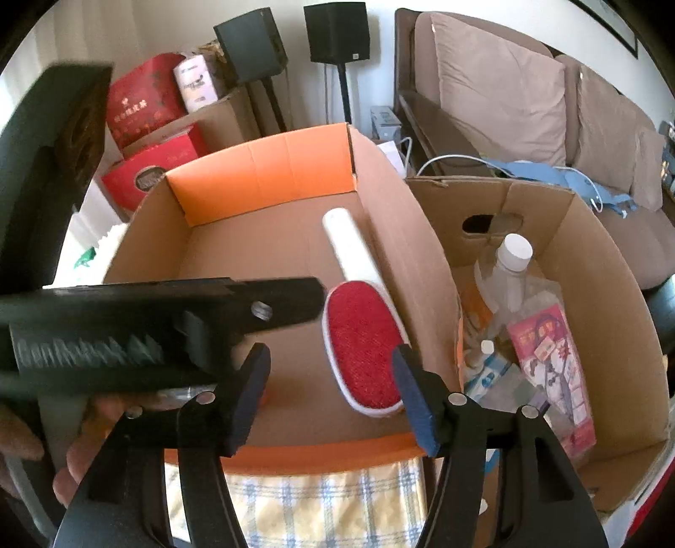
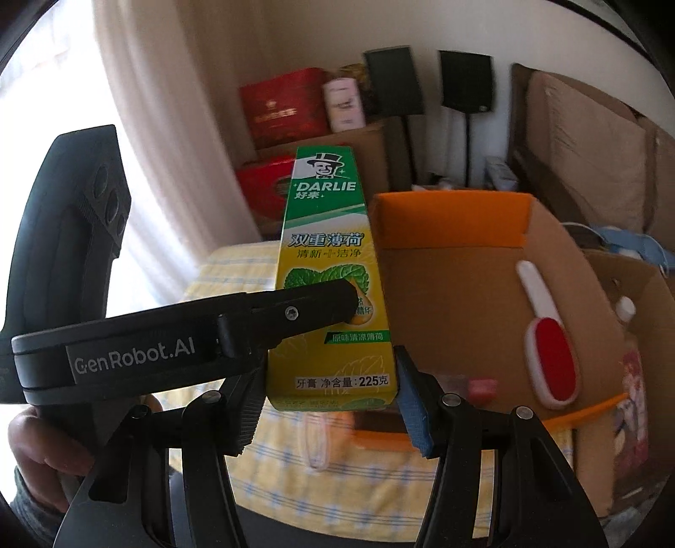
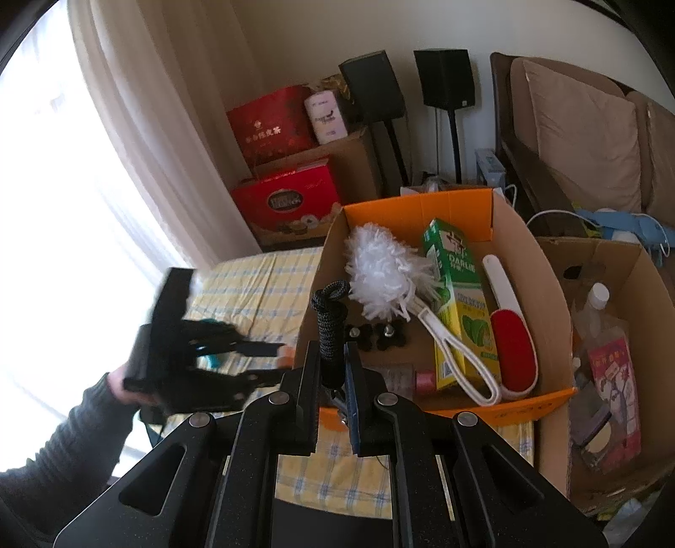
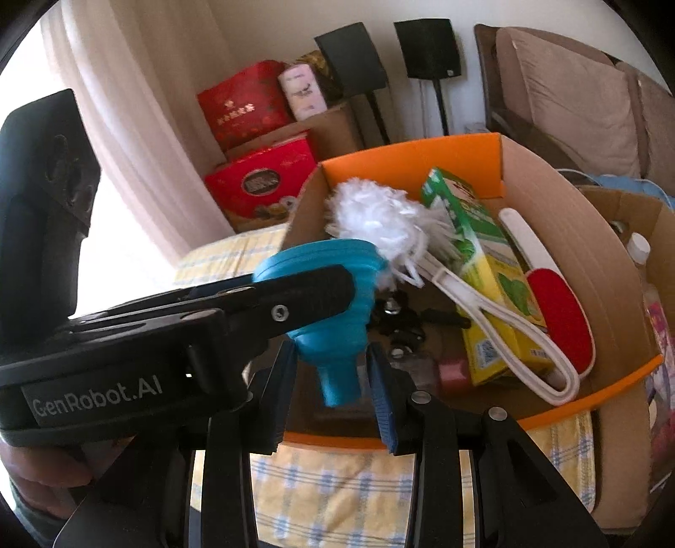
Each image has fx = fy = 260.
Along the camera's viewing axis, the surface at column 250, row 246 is 39.3 centimeters out.
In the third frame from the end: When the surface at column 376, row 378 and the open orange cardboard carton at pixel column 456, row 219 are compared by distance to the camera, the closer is the surface at column 376, row 378.
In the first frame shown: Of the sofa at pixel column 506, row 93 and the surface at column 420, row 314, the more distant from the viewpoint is the sofa at pixel column 506, row 93.
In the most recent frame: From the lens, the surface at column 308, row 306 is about 7.9 centimeters away.
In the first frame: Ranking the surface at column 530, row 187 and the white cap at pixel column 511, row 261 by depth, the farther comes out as the surface at column 530, row 187.
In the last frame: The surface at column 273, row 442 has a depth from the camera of 6.1 centimeters.
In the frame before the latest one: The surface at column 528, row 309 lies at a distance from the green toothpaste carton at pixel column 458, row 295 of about 10.2 centimeters.
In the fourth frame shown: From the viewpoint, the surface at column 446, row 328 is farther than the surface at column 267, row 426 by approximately 13.5 centimeters.
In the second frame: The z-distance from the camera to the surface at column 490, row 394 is 18.3 centimeters.
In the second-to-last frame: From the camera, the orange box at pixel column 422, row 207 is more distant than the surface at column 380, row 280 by 8.4 centimeters.
